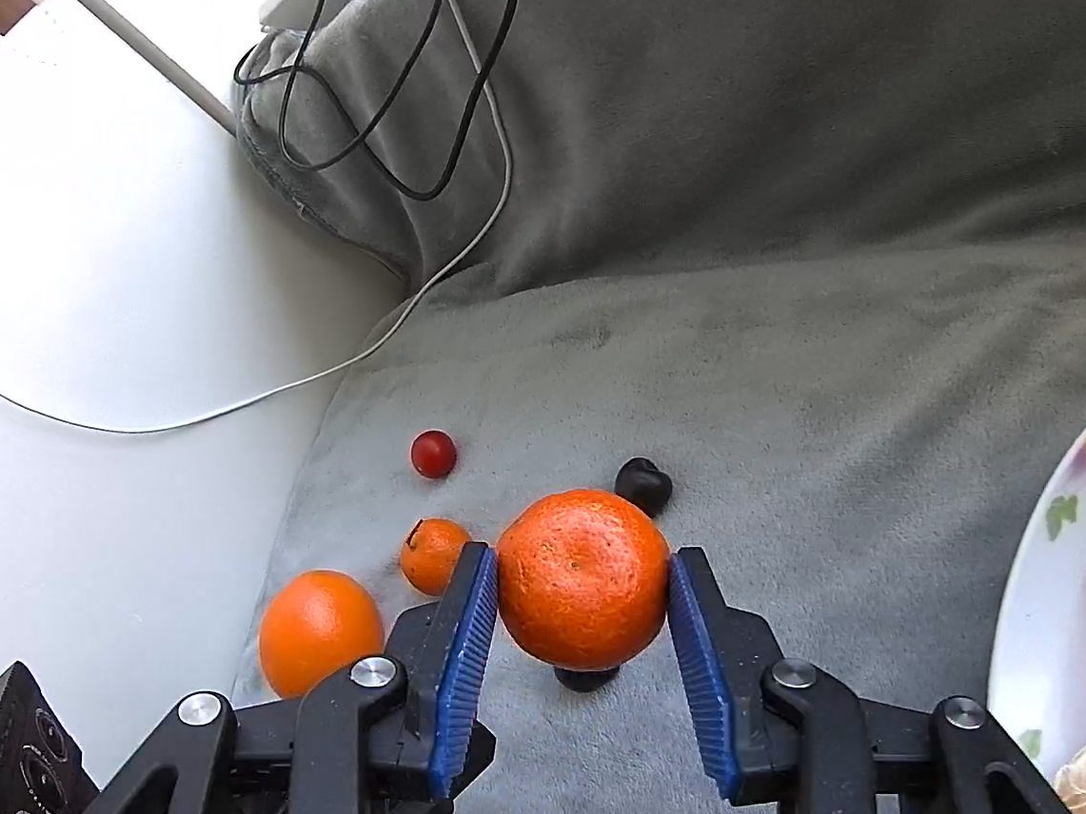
Between the rough-skinned mandarin at (584, 579) and the floral plate at (1048, 574), what's the distance?
13.0 cm
How wide is the rough-skinned mandarin at (584, 579) where the fingers would close on it?
4.0 cm
